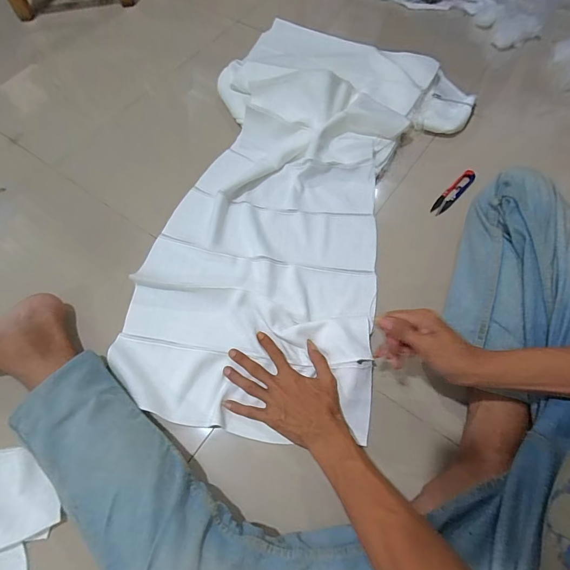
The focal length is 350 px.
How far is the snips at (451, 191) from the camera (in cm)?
64.0
